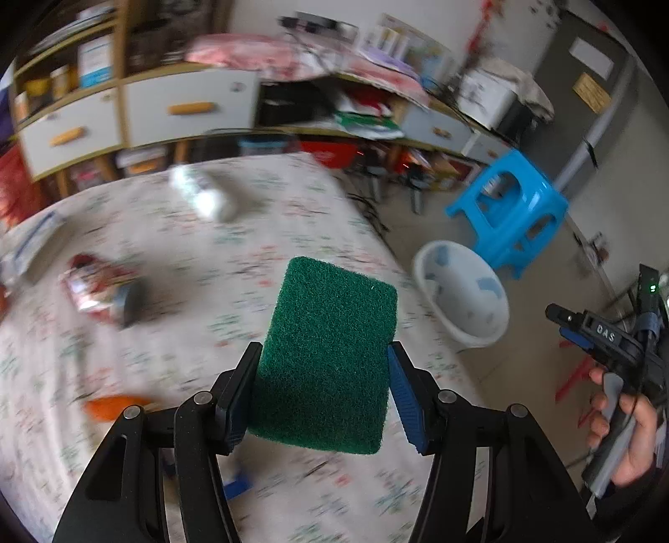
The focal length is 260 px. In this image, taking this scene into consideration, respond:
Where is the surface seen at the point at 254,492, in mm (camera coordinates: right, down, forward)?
(-57, 166, 146)

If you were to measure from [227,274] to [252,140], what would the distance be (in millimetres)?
678

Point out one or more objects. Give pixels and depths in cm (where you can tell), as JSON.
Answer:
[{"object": "blue plastic stool", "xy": [512, 208]}, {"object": "floral tablecloth", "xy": [188, 292], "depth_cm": 22.3}, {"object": "white trash bin", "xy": [462, 287], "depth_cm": 44.9}, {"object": "green scouring sponge", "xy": [330, 355], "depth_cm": 10.2}, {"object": "crushed red can", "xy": [100, 292]}, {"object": "crumpled white bottle", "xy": [205, 192], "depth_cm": 25.2}]

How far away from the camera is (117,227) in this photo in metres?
0.23

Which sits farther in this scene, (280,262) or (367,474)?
(280,262)

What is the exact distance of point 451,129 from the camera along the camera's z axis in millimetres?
904

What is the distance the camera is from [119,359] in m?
0.17

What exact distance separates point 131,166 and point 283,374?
2.850 ft

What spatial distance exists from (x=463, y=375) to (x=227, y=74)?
2.582 ft

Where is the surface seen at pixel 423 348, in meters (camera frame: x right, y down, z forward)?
(0.107, 0.074, 0.262)

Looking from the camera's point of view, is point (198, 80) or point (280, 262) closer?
point (280, 262)

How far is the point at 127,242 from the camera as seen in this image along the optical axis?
0.23m

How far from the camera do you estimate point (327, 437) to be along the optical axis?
86 mm

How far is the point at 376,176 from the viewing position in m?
0.90

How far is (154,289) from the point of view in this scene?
0.698ft

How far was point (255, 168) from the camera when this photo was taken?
0.35 meters

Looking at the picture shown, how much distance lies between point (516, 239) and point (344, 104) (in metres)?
0.81

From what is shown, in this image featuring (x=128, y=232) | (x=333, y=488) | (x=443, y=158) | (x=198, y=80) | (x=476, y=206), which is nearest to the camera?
(x=333, y=488)
